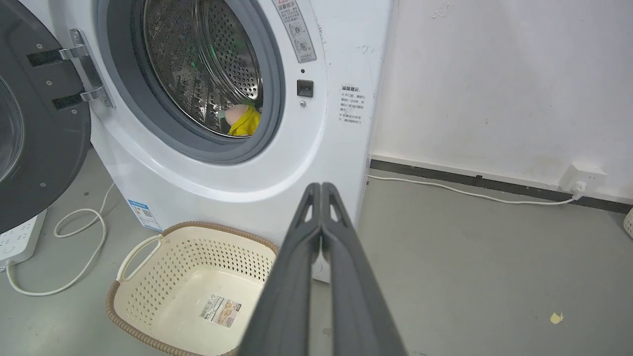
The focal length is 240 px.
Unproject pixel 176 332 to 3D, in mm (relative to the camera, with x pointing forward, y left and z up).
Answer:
(510, 299, -343)

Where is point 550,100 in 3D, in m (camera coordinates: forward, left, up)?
(0.669, -0.683, 0.215)

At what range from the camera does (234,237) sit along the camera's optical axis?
551 mm

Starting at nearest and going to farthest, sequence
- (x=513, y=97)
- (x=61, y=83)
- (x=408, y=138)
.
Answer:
(x=61, y=83)
(x=513, y=97)
(x=408, y=138)

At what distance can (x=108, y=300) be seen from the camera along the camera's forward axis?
412 millimetres

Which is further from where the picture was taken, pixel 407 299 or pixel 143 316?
pixel 407 299

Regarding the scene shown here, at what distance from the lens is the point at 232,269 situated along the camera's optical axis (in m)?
0.61

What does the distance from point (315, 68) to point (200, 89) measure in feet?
1.21

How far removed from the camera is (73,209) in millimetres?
804

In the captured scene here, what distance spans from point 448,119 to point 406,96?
0.16 metres

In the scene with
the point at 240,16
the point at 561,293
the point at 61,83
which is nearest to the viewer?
the point at 240,16

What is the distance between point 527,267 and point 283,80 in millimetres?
793

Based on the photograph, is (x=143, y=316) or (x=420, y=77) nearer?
(x=143, y=316)

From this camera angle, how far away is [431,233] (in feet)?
2.40

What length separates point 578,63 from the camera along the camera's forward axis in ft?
1.97

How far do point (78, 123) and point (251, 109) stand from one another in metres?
0.33

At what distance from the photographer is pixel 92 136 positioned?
20.35 inches

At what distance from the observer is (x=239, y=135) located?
0.58m

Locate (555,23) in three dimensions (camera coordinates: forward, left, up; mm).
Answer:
(568, -605, 379)

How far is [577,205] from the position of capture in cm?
80.2

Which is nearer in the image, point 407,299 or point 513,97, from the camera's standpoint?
point 407,299

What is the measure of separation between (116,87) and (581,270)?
3.909 feet

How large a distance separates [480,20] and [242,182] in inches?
28.65
